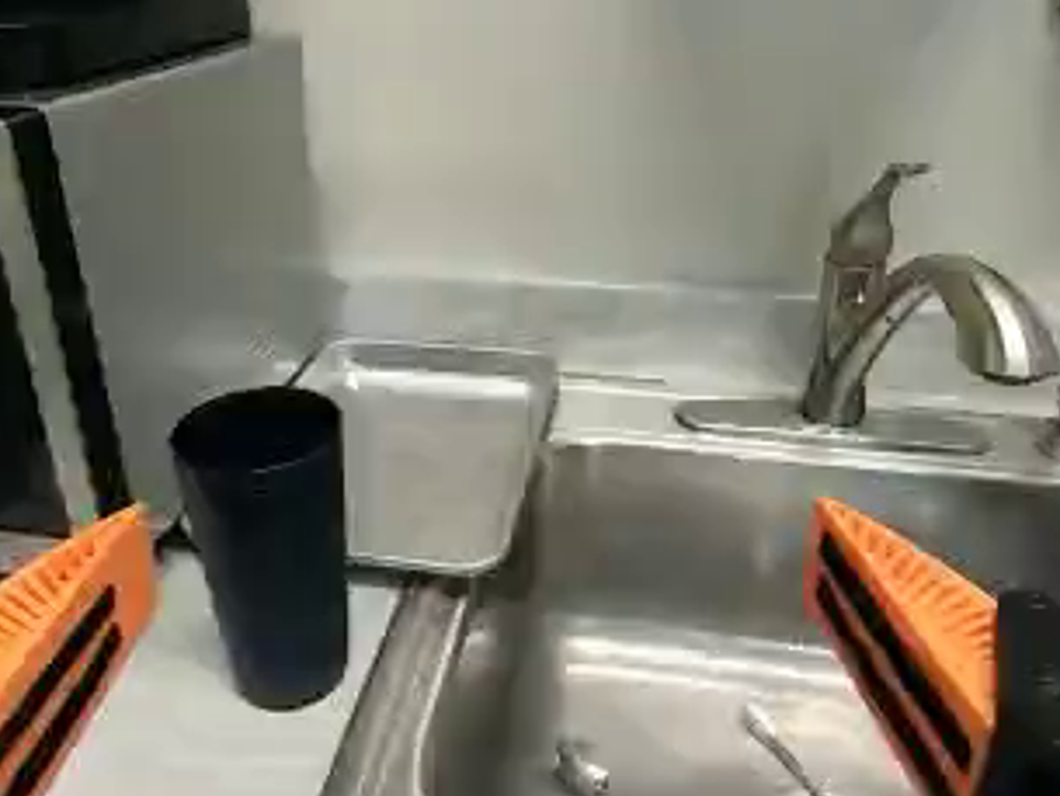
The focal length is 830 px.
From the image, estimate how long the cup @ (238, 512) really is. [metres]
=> 0.18 m end to end.
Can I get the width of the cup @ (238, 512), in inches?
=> Roughly 3 in.
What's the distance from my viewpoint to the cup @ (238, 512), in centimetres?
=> Roughly 42 cm.
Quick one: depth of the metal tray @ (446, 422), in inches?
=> Roughly 29 in from the viewpoint.
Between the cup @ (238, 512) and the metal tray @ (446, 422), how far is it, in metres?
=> roughly 0.33 m
